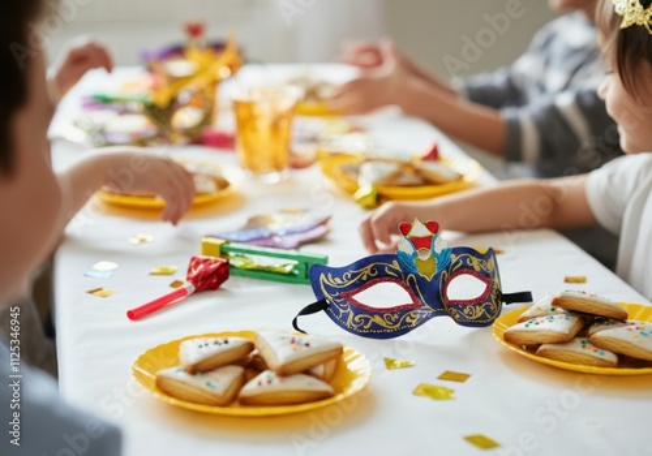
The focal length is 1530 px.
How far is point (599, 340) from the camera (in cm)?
120.8
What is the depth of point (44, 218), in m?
1.022
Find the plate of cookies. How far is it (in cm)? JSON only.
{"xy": [252, 373], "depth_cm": 117.5}
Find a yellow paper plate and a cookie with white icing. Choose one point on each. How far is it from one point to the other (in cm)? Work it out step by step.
Yellow paper plate: at (168, 357), depth: about 120.3 cm
Cookie with white icing: at (283, 390), depth: about 112.5 cm
Offset in the image plane: about 9.4 cm
Depth offset = 120.3 - 112.5 = 7.8 cm
Straight-line distance = sqrt(offset in the image plane^2 + depth offset^2) = sqrt(9.4^2 + 7.8^2) = 12.2 cm
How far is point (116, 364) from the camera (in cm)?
122.1
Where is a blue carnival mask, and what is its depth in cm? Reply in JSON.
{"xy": [415, 279], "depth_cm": 129.9}
